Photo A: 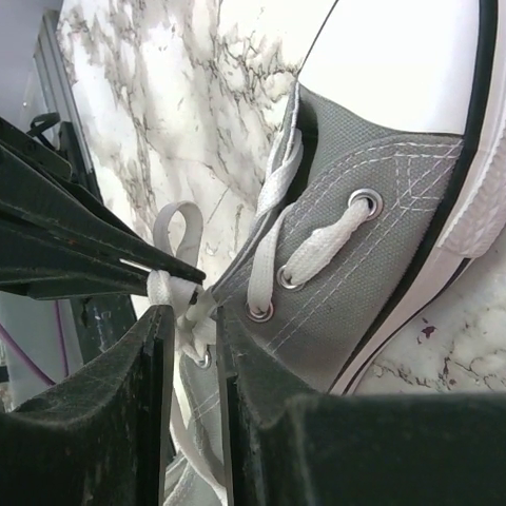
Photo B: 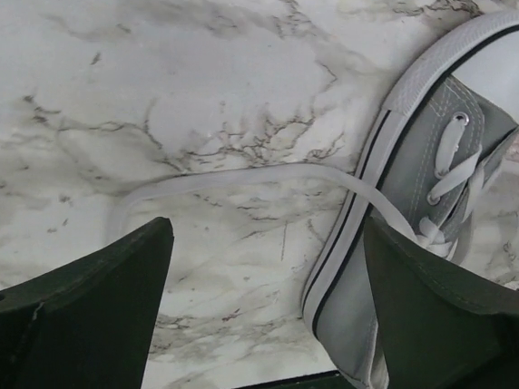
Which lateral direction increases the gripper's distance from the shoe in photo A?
left

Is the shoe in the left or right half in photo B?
right

